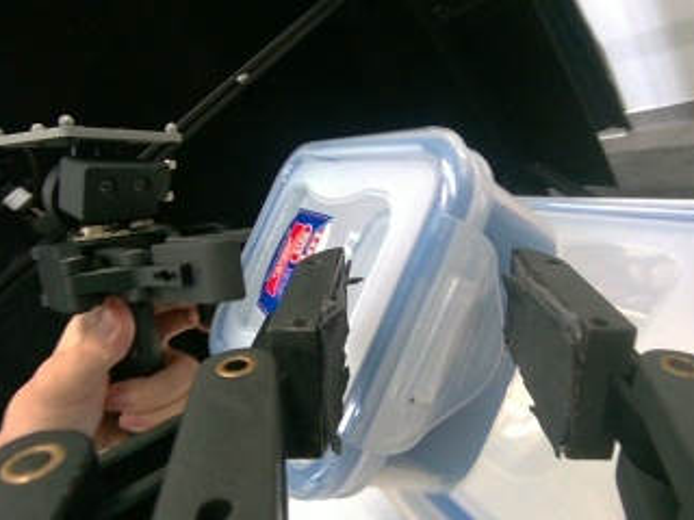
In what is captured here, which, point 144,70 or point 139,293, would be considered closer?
point 139,293

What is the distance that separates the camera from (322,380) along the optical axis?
0.240 feet

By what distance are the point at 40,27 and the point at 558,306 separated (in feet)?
4.100

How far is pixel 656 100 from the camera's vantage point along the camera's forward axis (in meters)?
1.422

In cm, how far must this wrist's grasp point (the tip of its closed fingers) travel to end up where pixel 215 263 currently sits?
12.3

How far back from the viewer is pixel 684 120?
1396 mm

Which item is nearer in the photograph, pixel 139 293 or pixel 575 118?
pixel 139 293

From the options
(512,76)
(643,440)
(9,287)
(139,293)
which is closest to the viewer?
(643,440)

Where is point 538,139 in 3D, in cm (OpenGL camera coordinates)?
(55.1, 34.6, -130.8)

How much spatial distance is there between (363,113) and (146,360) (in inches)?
43.27

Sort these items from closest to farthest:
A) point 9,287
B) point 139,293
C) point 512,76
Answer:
point 139,293
point 9,287
point 512,76

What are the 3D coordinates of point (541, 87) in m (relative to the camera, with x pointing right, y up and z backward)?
(0.506, 0.449, -1.184)

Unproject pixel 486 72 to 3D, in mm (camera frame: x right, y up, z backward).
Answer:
(384, 514, -1259)

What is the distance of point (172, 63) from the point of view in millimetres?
1118

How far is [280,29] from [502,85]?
60.1cm

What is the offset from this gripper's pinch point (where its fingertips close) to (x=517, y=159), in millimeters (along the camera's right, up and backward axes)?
(508, 320, -1302)

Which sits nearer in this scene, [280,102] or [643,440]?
[643,440]

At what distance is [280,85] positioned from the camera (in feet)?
3.825

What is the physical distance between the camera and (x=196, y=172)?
1.119 metres

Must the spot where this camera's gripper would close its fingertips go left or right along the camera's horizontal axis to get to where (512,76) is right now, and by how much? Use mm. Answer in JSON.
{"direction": "right", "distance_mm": 423}

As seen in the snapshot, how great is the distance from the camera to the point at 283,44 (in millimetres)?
1143

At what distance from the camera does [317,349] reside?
71 millimetres

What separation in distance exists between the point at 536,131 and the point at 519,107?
8.6 centimetres

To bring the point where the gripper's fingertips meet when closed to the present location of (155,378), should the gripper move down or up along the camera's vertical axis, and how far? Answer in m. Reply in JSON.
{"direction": "down", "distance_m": 0.060}

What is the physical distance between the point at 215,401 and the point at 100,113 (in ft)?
3.918

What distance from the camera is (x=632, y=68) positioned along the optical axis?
1.398 meters

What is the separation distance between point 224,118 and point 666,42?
1.256 m
